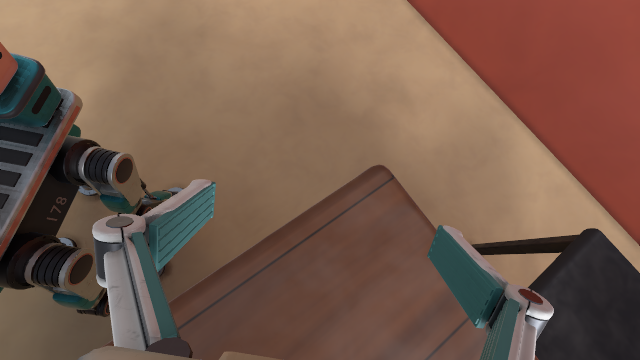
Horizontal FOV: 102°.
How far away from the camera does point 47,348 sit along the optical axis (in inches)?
33.99

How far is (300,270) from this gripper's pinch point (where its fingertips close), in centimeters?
9.7

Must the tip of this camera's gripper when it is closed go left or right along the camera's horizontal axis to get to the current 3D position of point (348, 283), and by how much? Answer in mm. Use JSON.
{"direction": "right", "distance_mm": 23}

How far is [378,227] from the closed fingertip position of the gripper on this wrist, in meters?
0.111

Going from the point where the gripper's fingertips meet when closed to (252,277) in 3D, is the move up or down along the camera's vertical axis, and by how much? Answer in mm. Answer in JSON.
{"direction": "down", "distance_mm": 63}

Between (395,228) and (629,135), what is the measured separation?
4.573 ft

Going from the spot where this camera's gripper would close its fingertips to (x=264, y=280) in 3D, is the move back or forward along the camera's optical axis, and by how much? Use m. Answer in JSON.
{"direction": "forward", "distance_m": 0.068}

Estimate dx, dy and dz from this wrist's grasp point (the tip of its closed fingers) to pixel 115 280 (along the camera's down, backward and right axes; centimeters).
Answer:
(0.7, 8.5, -7.1)

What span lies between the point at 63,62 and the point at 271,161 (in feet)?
3.443

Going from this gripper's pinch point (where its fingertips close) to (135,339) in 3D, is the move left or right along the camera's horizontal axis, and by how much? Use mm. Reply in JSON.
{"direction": "left", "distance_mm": 53}

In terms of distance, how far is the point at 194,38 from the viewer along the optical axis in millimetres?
1287

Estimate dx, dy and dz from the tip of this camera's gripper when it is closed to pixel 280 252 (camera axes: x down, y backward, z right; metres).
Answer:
(0.043, -0.077, -0.041)

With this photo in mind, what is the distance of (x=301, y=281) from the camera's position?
24.1 cm

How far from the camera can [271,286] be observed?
9.35 inches

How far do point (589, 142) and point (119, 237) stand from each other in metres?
1.657

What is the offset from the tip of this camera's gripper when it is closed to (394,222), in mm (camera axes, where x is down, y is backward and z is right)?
(18, -97, 73)

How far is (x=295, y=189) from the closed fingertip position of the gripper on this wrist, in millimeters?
948

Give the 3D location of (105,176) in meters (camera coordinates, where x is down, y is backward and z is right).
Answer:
(-0.008, -0.575, -0.474)

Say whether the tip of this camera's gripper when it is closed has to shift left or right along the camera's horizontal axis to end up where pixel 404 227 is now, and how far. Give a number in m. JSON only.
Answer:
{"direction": "right", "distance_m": 0.083}

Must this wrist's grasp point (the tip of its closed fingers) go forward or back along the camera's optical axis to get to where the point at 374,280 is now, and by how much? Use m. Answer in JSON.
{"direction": "forward", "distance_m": 0.078}
